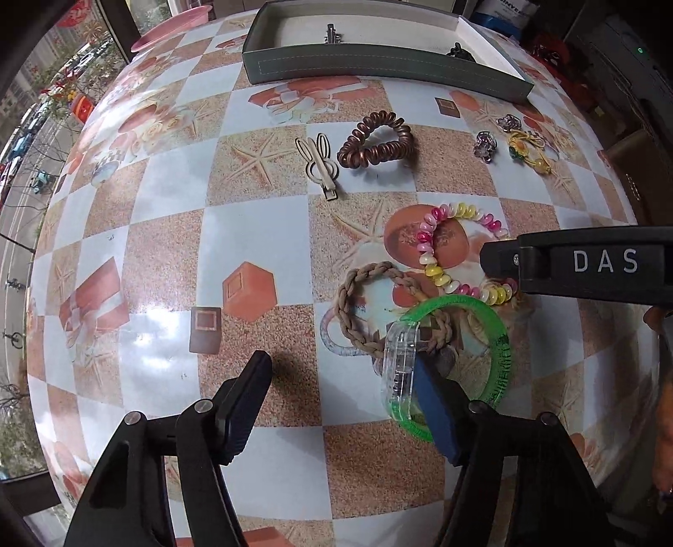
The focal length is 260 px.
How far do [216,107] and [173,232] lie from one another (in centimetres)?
11.9

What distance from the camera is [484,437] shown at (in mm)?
59

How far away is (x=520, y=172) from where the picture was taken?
159 mm

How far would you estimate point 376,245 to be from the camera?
0.139 metres

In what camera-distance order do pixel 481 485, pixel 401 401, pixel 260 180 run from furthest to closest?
pixel 260 180, pixel 401 401, pixel 481 485

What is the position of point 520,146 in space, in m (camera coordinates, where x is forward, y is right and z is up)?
(0.154, 0.151, 0.119)

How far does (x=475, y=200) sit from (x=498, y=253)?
0.056 meters

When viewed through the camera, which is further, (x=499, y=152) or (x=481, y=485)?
(x=499, y=152)

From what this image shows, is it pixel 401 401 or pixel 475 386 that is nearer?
pixel 401 401

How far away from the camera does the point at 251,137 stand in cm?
15.4

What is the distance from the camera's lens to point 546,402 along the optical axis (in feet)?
0.397

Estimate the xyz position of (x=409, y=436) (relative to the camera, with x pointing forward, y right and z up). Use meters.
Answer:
(0.117, 0.037, -0.078)

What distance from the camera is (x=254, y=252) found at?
136mm

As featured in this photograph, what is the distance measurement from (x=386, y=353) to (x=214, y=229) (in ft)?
0.385

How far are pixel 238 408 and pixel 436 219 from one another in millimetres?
136

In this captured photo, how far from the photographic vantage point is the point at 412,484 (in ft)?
0.363

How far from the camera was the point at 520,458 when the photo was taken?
55 millimetres

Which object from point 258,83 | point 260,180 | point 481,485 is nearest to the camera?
point 481,485

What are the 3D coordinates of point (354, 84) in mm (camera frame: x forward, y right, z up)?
(170, 13, 171)

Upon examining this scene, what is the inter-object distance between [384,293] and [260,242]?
73 millimetres

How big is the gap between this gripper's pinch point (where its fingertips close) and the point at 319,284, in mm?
38

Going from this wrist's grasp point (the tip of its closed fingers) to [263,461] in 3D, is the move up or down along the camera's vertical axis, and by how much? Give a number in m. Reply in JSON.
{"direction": "down", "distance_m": 0.058}

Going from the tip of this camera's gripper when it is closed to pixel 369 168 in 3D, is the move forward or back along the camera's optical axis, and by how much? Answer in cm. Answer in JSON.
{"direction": "forward", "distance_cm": 2.0}

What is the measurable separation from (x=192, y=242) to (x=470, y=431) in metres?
0.164

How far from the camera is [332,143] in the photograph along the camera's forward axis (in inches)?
6.05

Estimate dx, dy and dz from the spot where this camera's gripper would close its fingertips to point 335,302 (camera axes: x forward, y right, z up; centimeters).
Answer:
(0.1, -0.2, 2.7)

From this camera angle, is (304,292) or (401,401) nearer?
(401,401)
